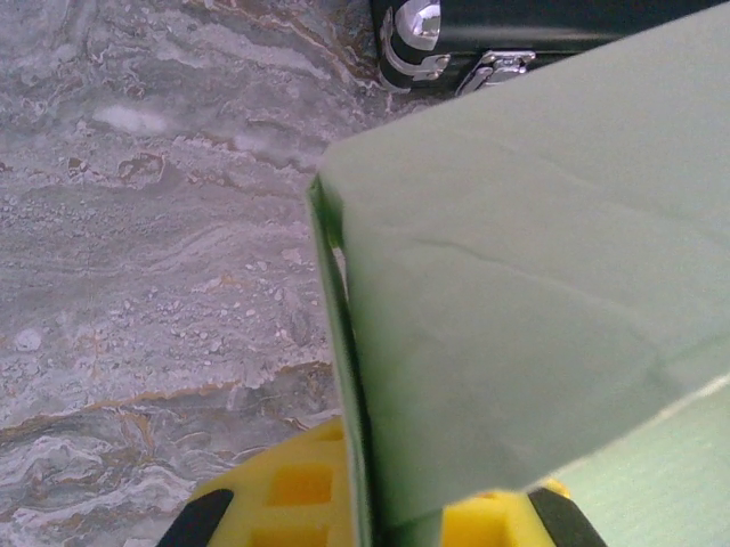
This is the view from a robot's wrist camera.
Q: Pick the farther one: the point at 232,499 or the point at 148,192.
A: Out of the point at 232,499 and the point at 148,192, the one further from the camera is the point at 148,192.
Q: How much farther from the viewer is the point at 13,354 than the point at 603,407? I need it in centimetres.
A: Seen from the camera, the point at 13,354 lies further off than the point at 603,407 by about 14.4 cm.
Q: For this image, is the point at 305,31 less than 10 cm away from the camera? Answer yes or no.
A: No
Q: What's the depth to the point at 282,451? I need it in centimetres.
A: The distance between the lens and the point at 282,451 is 7.4 cm.
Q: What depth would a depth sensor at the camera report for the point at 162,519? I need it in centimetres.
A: The camera is separated from the point at 162,519 by 20.7 cm.
